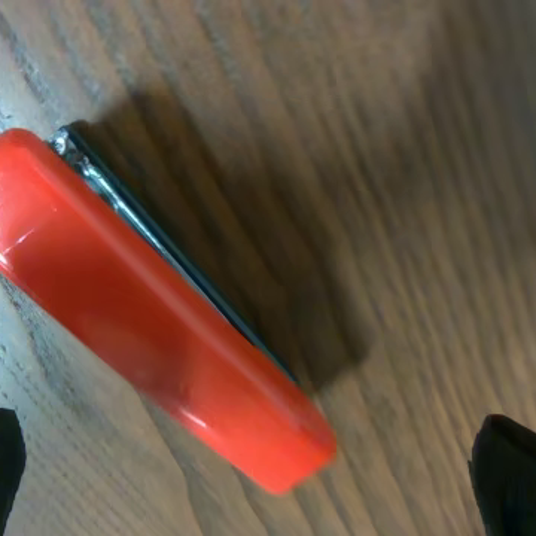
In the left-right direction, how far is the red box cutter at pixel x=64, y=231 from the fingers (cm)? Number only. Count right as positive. -2.9
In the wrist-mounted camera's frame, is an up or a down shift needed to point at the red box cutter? up
